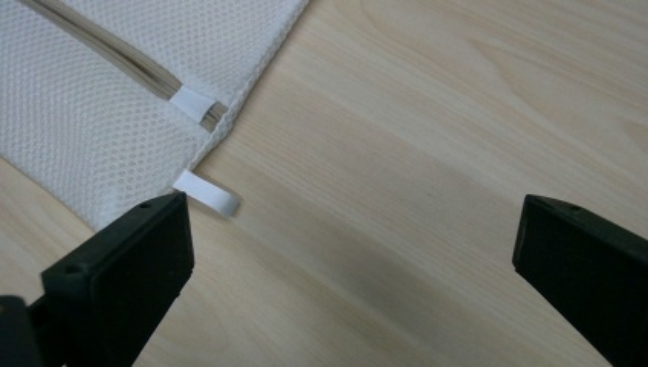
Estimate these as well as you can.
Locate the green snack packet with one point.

Green snack packet not visible

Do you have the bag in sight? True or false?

True

